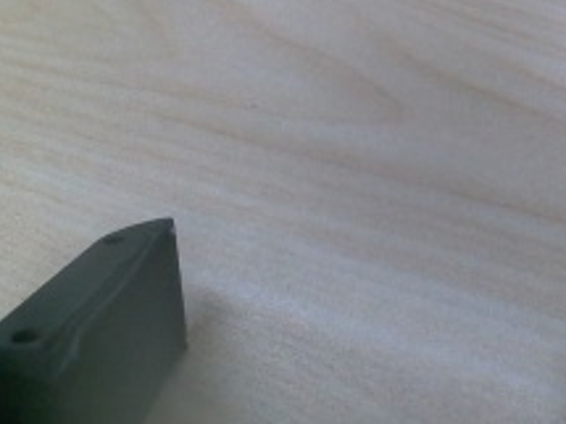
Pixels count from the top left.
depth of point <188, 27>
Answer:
14.4 cm
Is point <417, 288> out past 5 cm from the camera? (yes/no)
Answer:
yes
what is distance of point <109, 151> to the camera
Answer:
12.8 cm
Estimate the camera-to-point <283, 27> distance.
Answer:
14.0 cm
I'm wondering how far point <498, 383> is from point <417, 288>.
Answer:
2.2 cm
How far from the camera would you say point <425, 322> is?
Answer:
10.2 cm
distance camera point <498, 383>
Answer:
9.5 cm
